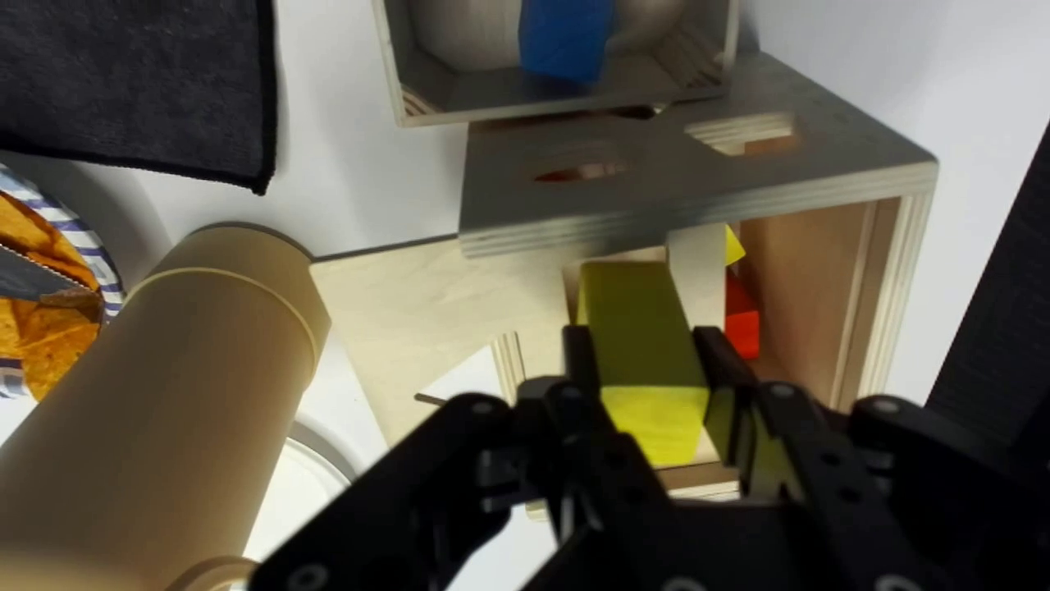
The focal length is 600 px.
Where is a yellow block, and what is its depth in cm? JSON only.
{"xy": [650, 374], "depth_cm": 14.9}
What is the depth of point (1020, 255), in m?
1.29
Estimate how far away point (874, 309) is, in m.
0.20
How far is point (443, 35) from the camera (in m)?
0.28
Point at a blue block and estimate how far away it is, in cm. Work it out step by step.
Location: (567, 25)
Edge pixels: (519, 41), (605, 41)
Size in the image = 605 - 519 = 86 px
Actual size ≈ 3.2 cm
Distance = focal length × actual size / size in the image = 600 × 3.2 / 86 = 22.3 cm
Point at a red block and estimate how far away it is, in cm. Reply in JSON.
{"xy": [741, 309], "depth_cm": 28.9}
